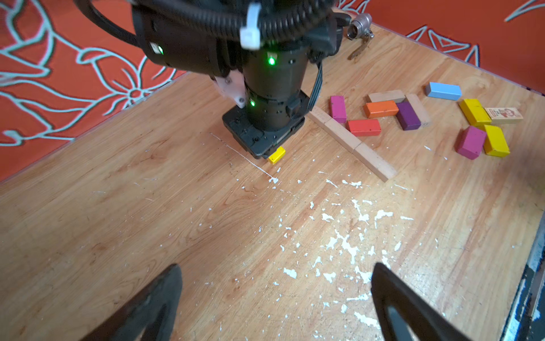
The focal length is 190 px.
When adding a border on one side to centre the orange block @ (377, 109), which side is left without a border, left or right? left
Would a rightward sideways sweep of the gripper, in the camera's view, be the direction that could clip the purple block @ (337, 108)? yes
